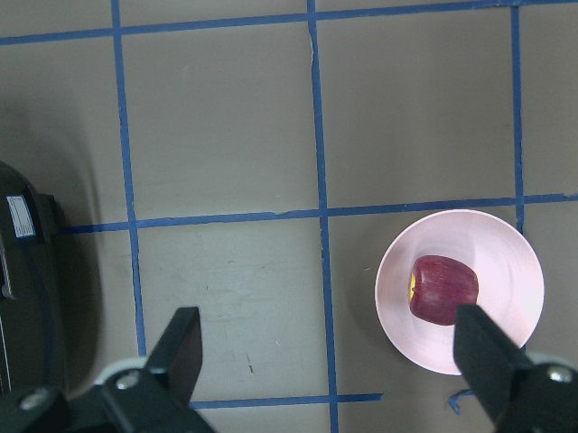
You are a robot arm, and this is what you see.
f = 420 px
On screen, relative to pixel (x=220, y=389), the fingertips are higher.
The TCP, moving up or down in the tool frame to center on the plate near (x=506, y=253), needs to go 81 mm down.
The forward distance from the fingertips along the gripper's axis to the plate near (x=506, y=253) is 349 mm.
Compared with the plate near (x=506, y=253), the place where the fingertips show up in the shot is lower.
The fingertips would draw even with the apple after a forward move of 278 mm.
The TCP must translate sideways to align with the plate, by 235 mm right.
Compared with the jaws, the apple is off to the right.
